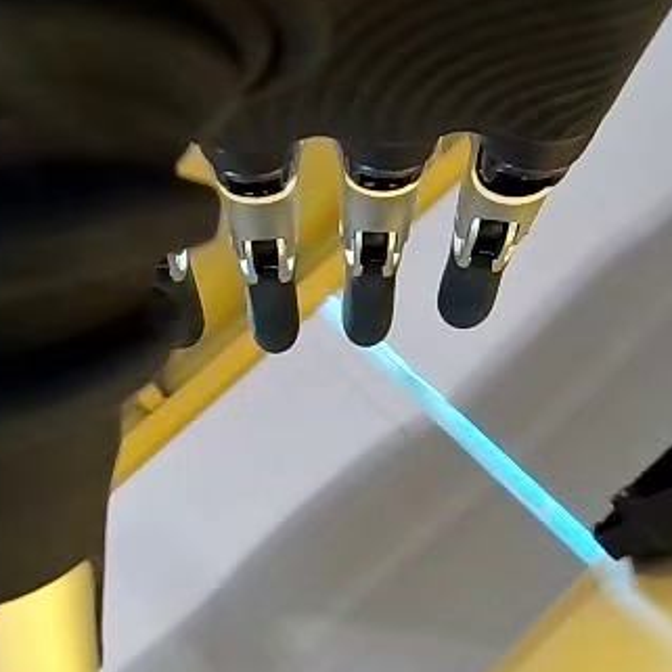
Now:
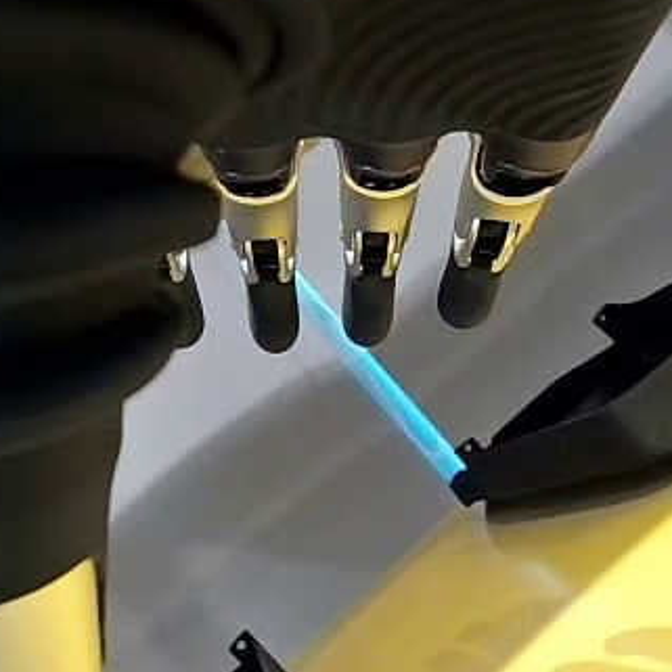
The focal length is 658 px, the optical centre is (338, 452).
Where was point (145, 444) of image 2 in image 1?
[243, 517]
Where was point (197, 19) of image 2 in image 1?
on the gripper
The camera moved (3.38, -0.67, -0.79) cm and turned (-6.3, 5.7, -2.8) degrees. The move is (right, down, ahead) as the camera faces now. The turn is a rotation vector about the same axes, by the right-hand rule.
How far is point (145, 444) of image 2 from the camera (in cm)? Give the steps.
Match in image 1: (243, 517)
Lens distortion: small
Without the rotation = (243, 517) rotated by (6.3, -5.7, 2.8) degrees = (174, 439)
Disparity in x = 174 - 145 = 29 px
Pixels from centre = 174 - 338 = -164 px
Depth = (focal length * move right - pixels from centre * move ahead) / disparity = (658 * 3.38 - (-164) * (-0.79)) / 29 = (2224.04 - 129.56) / 29 = 2094.48 / 29 = 72.2 cm
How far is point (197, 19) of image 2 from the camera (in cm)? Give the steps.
Match in image 1: it moves with the camera, so can't triangulate
Estimated depth ~ 5.0 cm
